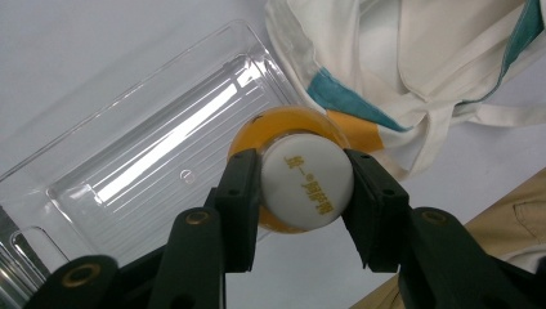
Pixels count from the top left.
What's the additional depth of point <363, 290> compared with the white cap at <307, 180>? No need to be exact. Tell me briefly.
Point <363, 290> is farther by 9 inches.
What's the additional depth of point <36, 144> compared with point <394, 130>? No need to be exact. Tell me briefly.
Point <36, 144> is farther by 2 inches.
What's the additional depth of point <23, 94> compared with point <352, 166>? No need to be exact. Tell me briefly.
Point <23, 94> is farther by 7 inches.
